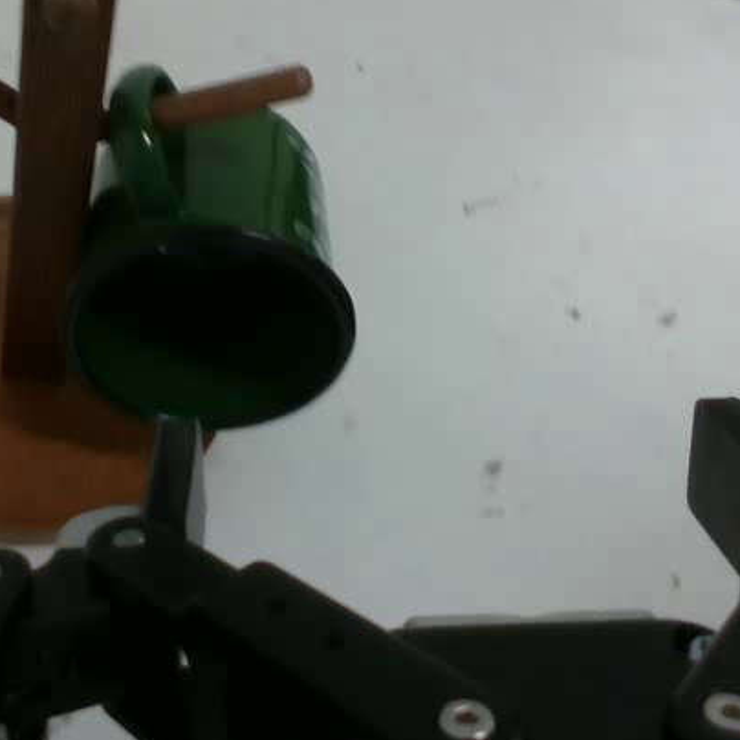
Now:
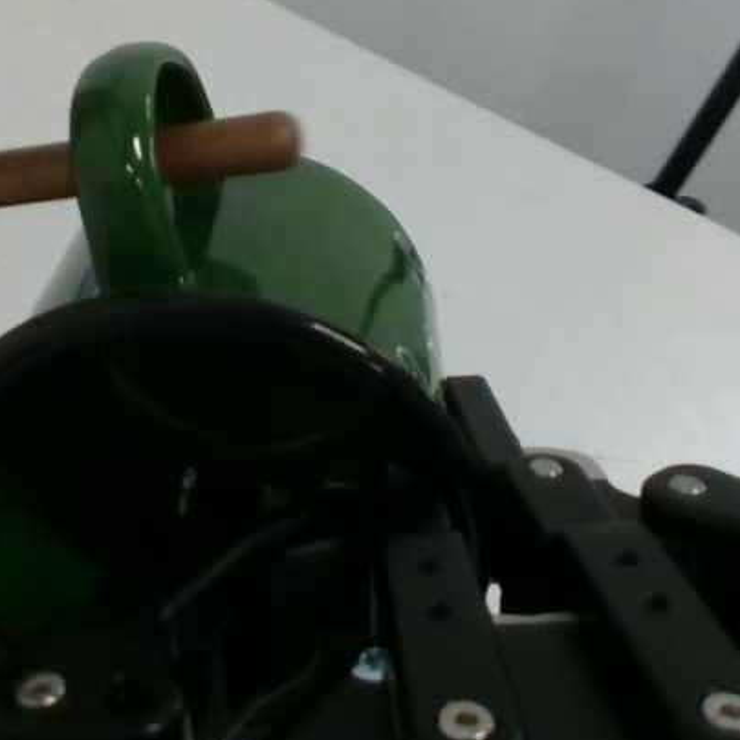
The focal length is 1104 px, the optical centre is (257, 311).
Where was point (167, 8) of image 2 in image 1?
out of view
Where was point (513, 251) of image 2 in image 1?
[464, 17]
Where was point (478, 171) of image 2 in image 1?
out of view
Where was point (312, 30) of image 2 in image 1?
out of view
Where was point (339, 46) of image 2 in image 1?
out of view
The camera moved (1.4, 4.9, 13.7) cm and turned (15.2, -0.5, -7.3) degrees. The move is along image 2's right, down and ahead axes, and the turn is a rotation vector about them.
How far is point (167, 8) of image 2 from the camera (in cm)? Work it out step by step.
Match in image 1: out of view, so can't triangulate
Estimated depth ≈ 60.1 cm
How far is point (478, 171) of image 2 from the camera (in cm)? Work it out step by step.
Match in image 1: out of view, so can't triangulate
Estimated depth ≈ 57.0 cm
